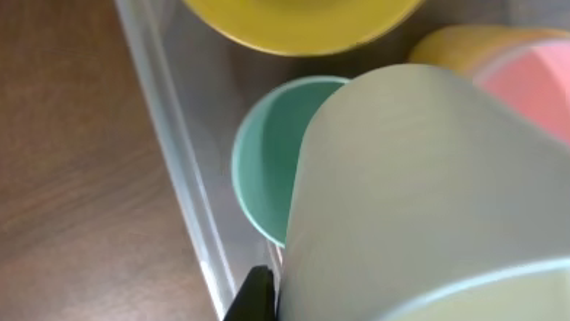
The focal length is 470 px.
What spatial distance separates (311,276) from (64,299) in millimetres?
302

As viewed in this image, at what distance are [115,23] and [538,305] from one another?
24.1 cm

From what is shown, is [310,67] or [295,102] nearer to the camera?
[295,102]

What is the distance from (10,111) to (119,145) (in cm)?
6.8

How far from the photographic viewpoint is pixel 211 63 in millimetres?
265

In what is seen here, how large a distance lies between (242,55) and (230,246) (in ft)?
0.398

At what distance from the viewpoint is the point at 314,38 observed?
195 millimetres

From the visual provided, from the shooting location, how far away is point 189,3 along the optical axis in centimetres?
18.2

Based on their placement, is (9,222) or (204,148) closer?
(204,148)

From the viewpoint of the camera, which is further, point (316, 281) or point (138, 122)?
point (138, 122)

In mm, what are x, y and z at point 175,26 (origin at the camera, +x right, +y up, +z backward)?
(-61, 75, -259)

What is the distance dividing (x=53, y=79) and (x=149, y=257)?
0.414ft

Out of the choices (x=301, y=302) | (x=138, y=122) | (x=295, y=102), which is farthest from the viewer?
(x=138, y=122)

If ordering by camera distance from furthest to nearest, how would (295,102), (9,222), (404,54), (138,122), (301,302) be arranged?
(9,222)
(138,122)
(404,54)
(295,102)
(301,302)

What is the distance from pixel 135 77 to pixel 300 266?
217 millimetres

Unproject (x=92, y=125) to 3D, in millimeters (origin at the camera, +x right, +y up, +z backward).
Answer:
(-115, 21, -282)

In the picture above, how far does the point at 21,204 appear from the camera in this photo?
30.3cm

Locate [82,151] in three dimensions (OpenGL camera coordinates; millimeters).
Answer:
(-123, 6, -288)

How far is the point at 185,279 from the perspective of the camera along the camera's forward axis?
12.44 inches

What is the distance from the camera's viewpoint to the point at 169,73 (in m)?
0.268

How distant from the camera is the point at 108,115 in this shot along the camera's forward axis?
0.916 feet

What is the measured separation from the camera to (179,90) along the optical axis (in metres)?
0.271

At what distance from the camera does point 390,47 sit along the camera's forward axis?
257 mm
